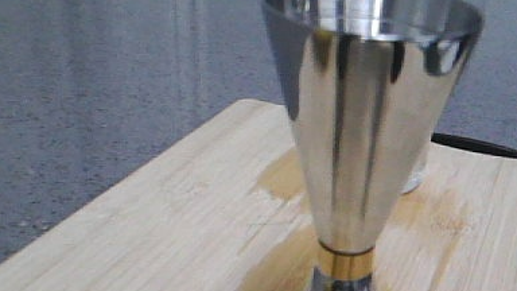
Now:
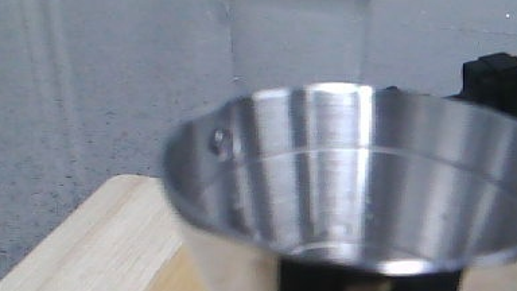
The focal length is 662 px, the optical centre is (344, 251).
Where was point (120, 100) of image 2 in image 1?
[250, 48]
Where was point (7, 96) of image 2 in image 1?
[160, 37]
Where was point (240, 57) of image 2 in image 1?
hidden
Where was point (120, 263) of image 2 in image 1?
[241, 157]
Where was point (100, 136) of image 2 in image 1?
[231, 74]
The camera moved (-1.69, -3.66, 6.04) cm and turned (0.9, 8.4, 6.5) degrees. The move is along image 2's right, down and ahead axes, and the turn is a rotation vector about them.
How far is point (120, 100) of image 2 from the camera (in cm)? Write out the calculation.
In image 1: (250, 48)
Lens distortion: small
With the camera's turn undone = (250, 48) rotated by (-0.9, -8.4, -6.5) degrees = (126, 70)
Shift in y = 70 - 100 = -30 px
Pixels from centre = 70 - 251 = -181 px
Depth = (focal length * move down - pixels from centre * move ahead) / shift = (662 * (-3.66) - (-181) * 6.04) / (-30) = (-2422.92 - (-1093.24)) / (-30) = -1329.68 / (-30) = 44.3 cm
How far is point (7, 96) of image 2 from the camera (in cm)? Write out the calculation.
In image 1: (160, 37)
Lens distortion: small
With the camera's turn undone = (160, 37) rotated by (-0.9, -8.4, -6.5) degrees = (27, 66)
Shift in y = 66 - 96 = -30 px
Pixels from centre = 66 - 251 = -185 px
Depth = (focal length * move down - pixels from centre * move ahead) / shift = (662 * (-3.66) - (-185) * 6.04) / (-30) = (-2422.92 - (-1117.4)) / (-30) = -1305.52 / (-30) = 43.5 cm
